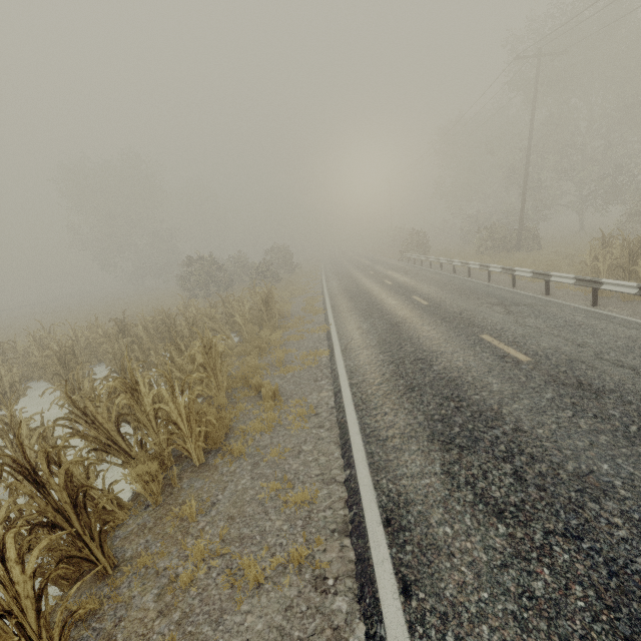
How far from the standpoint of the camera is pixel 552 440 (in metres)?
4.11

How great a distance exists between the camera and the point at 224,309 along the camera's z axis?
1425cm

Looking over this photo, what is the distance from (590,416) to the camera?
14.5ft

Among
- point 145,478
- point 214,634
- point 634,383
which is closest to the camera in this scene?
point 214,634

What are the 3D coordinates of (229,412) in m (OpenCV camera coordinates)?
(-1.86, 1.89, 6.59)

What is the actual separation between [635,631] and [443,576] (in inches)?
49.6

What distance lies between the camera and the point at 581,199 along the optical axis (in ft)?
89.8

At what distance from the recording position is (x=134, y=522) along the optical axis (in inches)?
168

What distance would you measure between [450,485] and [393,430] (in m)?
1.31

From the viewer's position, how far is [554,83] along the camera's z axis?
23.2 m

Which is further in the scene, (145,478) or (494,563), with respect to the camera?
(145,478)

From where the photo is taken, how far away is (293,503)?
4.07 meters

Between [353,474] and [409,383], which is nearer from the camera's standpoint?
[353,474]

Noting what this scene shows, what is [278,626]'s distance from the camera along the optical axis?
9.20ft

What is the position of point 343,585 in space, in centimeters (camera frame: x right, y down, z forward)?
(21, 251, 304)

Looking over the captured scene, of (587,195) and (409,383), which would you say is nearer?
(409,383)

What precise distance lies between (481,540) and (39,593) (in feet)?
12.4

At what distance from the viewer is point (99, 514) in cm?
369

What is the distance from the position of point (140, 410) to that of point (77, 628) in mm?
2507

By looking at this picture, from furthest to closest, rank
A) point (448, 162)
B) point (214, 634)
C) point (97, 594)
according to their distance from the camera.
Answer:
point (448, 162), point (97, 594), point (214, 634)

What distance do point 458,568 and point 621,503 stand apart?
1.78 metres
